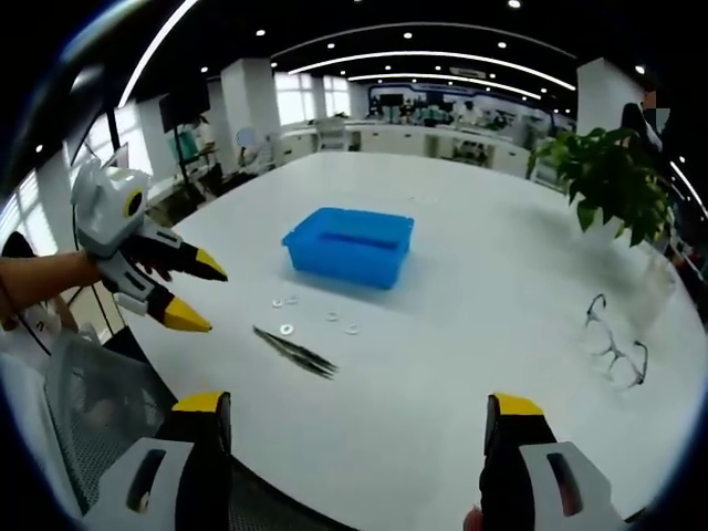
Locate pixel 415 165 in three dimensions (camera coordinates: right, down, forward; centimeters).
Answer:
(22.5, -45.5, 79.4)

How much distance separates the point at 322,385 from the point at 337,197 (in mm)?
473

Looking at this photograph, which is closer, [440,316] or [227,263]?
[440,316]

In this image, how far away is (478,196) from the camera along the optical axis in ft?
1.820

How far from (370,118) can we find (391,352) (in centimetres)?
621.8

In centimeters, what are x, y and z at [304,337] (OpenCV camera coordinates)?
(-5.9, 6.1, 25.7)

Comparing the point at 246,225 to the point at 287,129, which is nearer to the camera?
the point at 246,225

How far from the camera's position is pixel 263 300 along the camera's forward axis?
0.305m

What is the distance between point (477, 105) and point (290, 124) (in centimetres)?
417.6

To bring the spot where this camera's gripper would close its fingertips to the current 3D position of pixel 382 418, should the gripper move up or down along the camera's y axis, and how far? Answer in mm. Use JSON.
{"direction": "down", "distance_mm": 58}

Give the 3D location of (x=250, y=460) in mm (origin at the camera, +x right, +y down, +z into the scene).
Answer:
(-96, 160, 151)

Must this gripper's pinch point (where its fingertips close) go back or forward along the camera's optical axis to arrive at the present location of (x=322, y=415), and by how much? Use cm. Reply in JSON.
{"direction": "forward", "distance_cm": 6.4}

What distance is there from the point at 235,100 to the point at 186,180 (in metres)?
2.734

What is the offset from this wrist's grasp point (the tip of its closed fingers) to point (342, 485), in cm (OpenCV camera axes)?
(-1.6, 10.2, 1.3)

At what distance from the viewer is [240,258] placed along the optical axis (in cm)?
38.9

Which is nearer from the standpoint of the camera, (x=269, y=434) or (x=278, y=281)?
(x=269, y=434)

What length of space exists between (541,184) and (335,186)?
2.391 m

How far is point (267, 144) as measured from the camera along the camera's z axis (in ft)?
6.184

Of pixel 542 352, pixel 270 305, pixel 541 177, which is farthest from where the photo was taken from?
pixel 541 177

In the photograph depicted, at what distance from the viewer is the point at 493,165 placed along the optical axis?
1.938m

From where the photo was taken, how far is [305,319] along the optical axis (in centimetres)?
27.7

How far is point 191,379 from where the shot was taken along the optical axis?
8.32 inches

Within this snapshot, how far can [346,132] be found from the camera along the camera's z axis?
251.8 cm

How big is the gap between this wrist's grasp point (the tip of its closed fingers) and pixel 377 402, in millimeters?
87

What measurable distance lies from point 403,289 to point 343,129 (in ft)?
9.440

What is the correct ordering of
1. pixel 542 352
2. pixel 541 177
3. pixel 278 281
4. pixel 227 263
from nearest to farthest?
1. pixel 542 352
2. pixel 278 281
3. pixel 227 263
4. pixel 541 177

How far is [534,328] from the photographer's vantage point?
0.234 m
